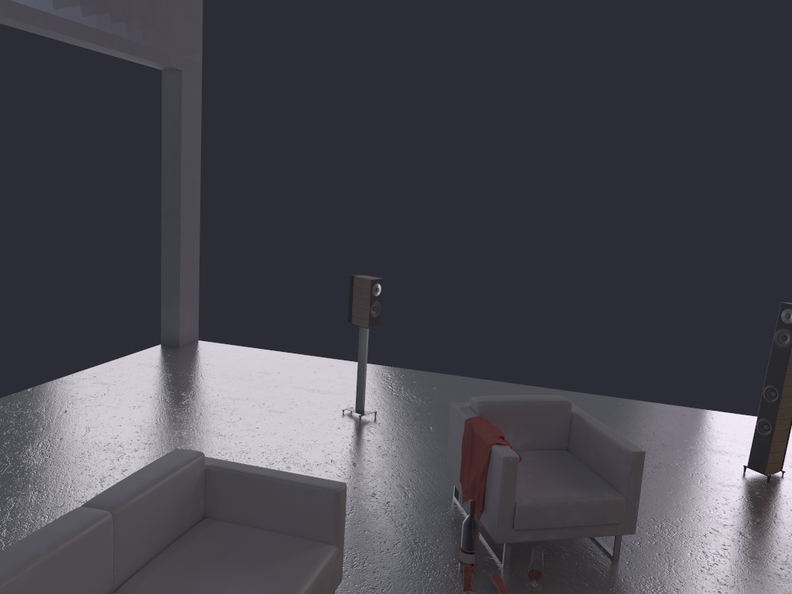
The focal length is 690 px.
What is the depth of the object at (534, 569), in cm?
394.2
